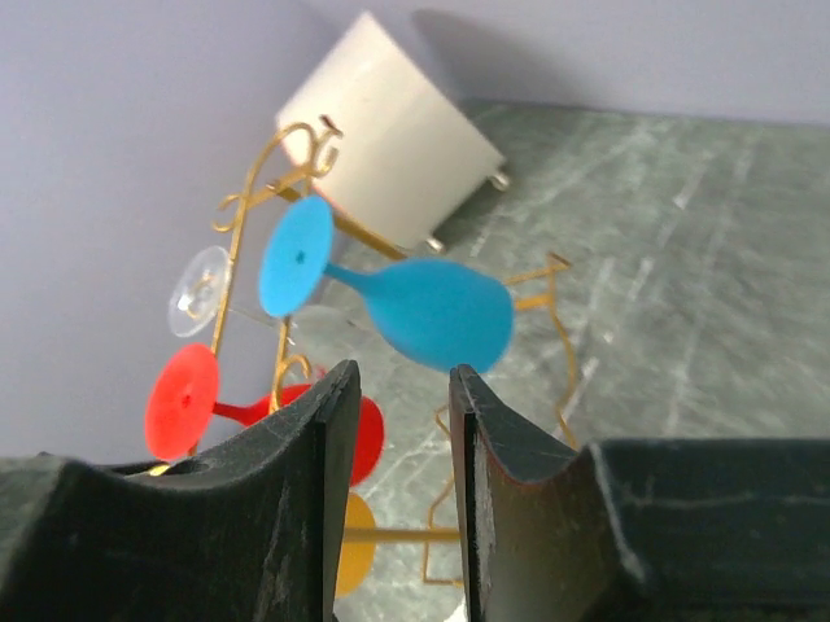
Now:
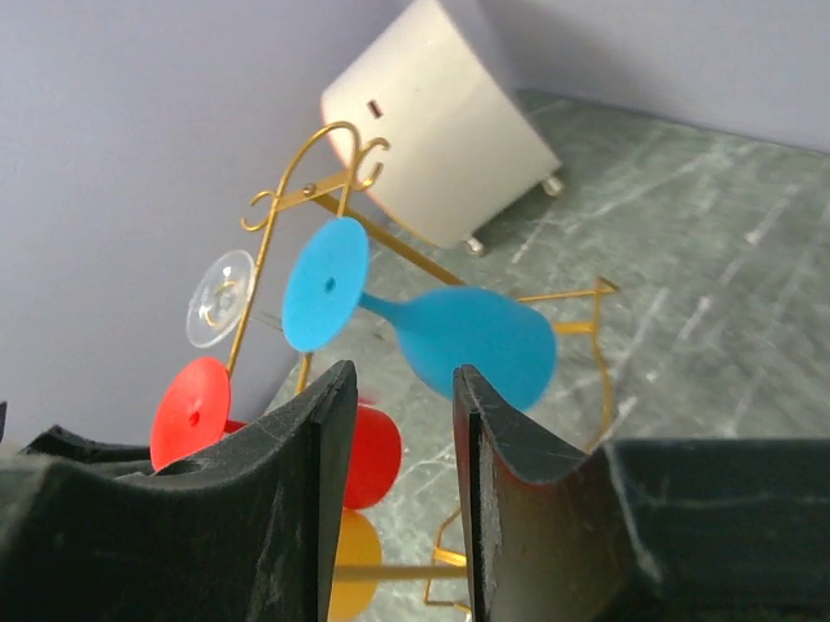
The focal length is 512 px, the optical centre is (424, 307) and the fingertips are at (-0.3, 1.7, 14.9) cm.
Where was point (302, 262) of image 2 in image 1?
[273, 244]
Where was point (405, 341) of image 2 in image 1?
[373, 307]
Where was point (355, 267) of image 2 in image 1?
[322, 238]
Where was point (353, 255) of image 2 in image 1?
[319, 229]
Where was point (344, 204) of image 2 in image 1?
[306, 190]
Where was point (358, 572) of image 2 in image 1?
[356, 533]
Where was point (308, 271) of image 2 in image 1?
[279, 247]
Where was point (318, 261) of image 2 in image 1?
[288, 237]
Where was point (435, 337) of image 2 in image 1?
[402, 305]
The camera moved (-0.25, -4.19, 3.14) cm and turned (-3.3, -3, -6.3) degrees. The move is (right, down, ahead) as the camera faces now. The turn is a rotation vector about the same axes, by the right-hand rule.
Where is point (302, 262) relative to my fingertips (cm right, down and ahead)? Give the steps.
In image 1: (273, 244)
Lens distortion: small
Without the rotation = (273, 244) rotated by (3.3, 3, 6.3) degrees = (310, 200)
Disparity in y = 200 - 262 = -62 px
Pixels from centre = 200 - 307 = -107 px
Depth = (focal length * move down - pixels from centre * move ahead) / disparity = (512 * (-4.19) - (-107) * 3.14) / (-62) = (-2145.28 - (-335.98)) / (-62) = -1809.3 / (-62) = 29.2 cm
Right of the camera = (x - centre x) * depth / focal length = (302 - 424) * 29.2 / 512 = -7.0 cm
Down from the camera = (y - centre y) * depth / focal length = (262 - 307) * 29.2 / 512 = -2.6 cm
Offset = (right, down, depth) - fingertips = (-7.0, -2.6, 29.2) - (-0.3, 1.7, 14.9) = (-6.7, -4.3, 14.3) cm
Between the fingers? no
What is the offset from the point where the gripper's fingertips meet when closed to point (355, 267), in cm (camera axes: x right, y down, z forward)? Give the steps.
In image 1: (322, 238)
Lens distortion: small
Without the rotation = (322, 238) rotated by (3.3, 3, 6.3) degrees = (358, 199)
Disparity in y = 199 - 267 = -68 px
Pixels from centre = 199 - 307 = -108 px
Depth = (focal length * move down - pixels from centre * move ahead) / disparity = (512 * (-4.19) - (-108) * 3.14) / (-68) = (-2145.28 - (-339.12)) / (-68) = -1806.16 / (-68) = 26.6 cm
Right of the camera = (x - centre x) * depth / focal length = (355 - 424) * 26.6 / 512 = -3.6 cm
Down from the camera = (y - centre y) * depth / focal length = (267 - 307) * 26.6 / 512 = -2.1 cm
Offset = (right, down, depth) - fingertips = (-3.6, -2.1, 26.6) - (-0.3, 1.7, 14.9) = (-3.3, -3.8, 11.7) cm
Between the fingers? no
